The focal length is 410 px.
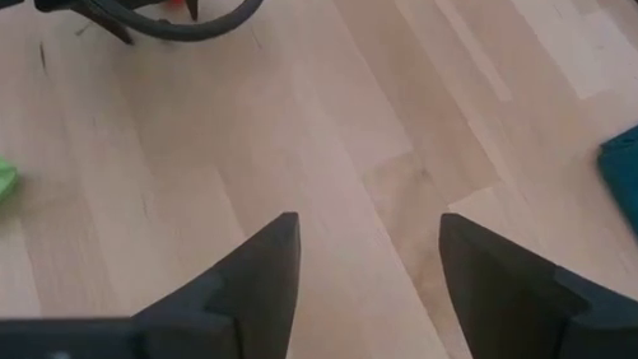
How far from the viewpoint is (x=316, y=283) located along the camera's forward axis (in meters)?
0.283

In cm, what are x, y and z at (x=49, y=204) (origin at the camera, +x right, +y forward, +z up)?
(-19.3, 30.3, -1.8)

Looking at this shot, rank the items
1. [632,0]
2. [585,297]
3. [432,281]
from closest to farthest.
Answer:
1. [585,297]
2. [432,281]
3. [632,0]

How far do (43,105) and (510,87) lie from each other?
36.6 centimetres

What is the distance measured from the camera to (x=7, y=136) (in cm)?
31.9

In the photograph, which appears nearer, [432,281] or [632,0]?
[432,281]

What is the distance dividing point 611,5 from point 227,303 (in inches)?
16.58

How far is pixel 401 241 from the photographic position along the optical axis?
0.290 m

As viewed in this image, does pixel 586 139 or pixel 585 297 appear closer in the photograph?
pixel 585 297

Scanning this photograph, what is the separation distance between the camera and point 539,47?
1.093ft

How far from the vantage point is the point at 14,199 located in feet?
1.000

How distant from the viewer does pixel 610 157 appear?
29.2 centimetres

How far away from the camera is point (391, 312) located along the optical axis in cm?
27.6

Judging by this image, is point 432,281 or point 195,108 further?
point 195,108

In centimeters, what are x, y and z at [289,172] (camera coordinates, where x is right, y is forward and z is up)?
(-2.1, 30.7, 0.5)

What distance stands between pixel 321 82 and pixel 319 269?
0.474ft

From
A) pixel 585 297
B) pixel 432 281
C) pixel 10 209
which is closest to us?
pixel 585 297

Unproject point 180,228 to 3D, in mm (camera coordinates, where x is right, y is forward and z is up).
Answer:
(-97, 296, -34)

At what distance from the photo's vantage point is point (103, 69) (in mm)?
335

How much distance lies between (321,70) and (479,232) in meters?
0.262

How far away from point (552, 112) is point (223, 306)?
0.329 m

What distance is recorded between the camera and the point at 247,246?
0.284 ft
